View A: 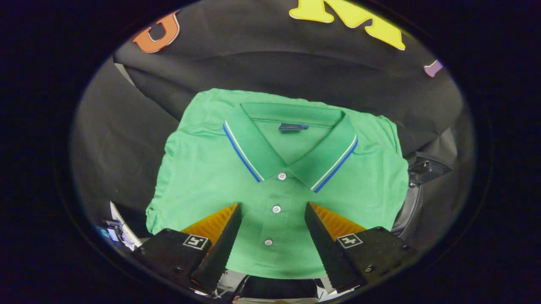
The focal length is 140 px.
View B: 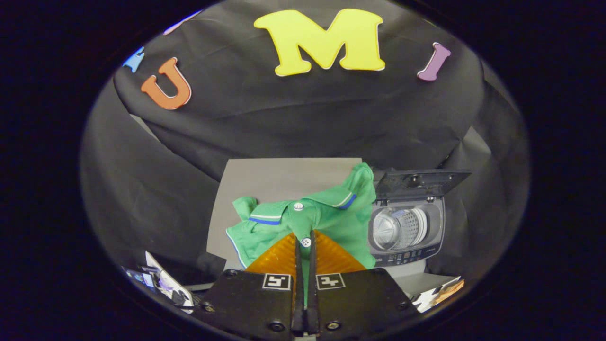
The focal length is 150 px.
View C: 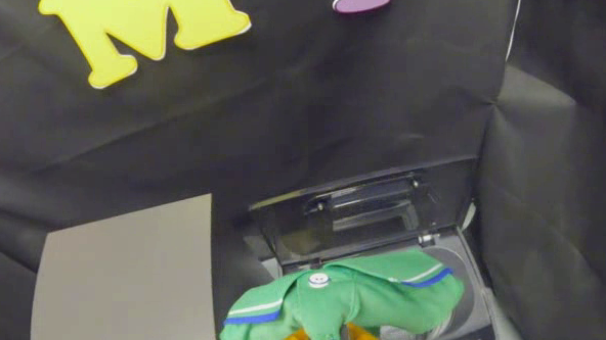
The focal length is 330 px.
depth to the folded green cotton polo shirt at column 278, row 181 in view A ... 5.3 in
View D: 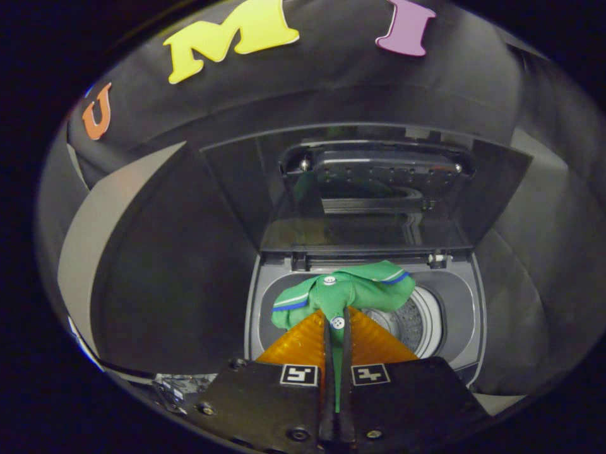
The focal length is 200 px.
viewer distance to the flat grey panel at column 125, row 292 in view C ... 14.9 in
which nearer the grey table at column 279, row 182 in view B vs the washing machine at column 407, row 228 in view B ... The grey table
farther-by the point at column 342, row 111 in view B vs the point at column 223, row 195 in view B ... 10.0 in
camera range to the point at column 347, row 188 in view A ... 5.0 in
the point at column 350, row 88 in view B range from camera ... 18.2 in
